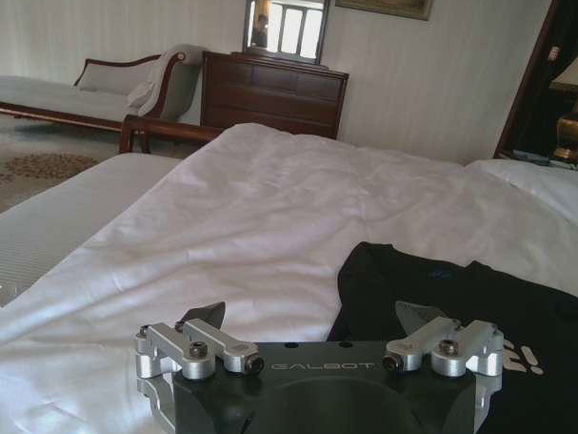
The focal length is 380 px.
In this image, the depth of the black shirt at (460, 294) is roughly 0.6 m.
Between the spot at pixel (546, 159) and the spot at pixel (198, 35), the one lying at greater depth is the spot at pixel (198, 35).
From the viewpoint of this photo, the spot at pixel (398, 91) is 3.4 m away.
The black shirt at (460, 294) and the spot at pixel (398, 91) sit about 3.2 m from each other.
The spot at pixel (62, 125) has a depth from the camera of 3.5 m.
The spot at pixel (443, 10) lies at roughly 3.1 m from the camera.
